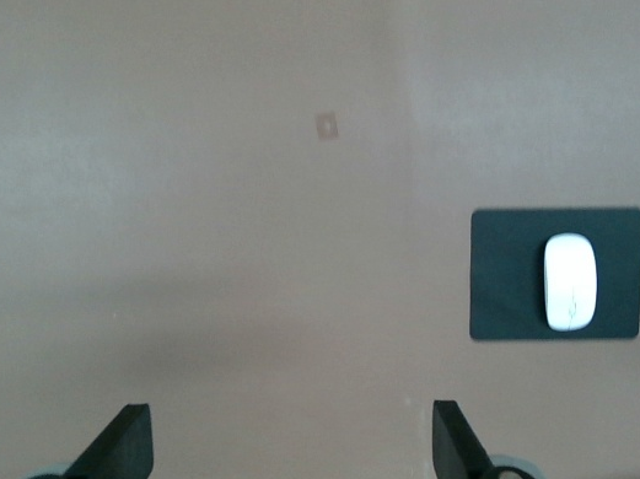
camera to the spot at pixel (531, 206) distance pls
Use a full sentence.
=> From the viewpoint of this photo, the spot at pixel (531, 206) is 56.2 centimetres away.
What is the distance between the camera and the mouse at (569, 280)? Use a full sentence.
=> From the viewpoint of this photo, the mouse at (569, 280) is 56.0 centimetres away.
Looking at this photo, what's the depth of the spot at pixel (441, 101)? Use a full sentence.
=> From the lens, the spot at pixel (441, 101) is about 54.8 centimetres away.
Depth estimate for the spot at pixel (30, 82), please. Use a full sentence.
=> The depth at the spot at pixel (30, 82) is 55.5 centimetres.
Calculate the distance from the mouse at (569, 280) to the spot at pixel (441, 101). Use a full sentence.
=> The distance of the mouse at (569, 280) from the spot at pixel (441, 101) is about 26.0 centimetres.
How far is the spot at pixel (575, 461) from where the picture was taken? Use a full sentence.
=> Relative to the camera, the spot at pixel (575, 461) sits at a depth of 60.1 centimetres.
